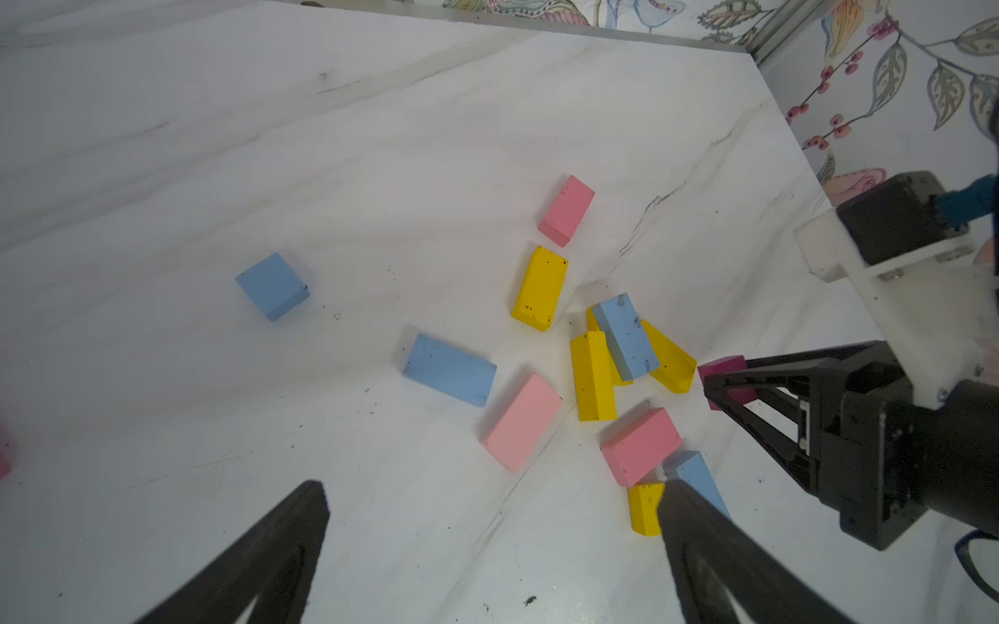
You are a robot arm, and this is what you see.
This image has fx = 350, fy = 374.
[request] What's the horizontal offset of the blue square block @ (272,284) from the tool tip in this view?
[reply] Left: 141 millimetres.
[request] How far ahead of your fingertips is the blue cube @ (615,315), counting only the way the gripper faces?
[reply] 177 millimetres.
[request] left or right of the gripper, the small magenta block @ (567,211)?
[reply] Right.
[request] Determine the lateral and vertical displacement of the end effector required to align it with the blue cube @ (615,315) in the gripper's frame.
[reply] Right: 94 millimetres, down: 42 millimetres.
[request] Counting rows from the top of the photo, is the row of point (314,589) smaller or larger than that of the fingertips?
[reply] Larger.
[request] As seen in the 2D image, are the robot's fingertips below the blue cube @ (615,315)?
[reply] Yes.
